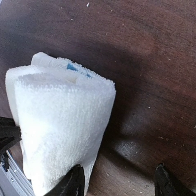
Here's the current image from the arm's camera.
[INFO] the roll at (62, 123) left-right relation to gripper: left
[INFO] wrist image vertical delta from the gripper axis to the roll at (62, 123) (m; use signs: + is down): -0.047
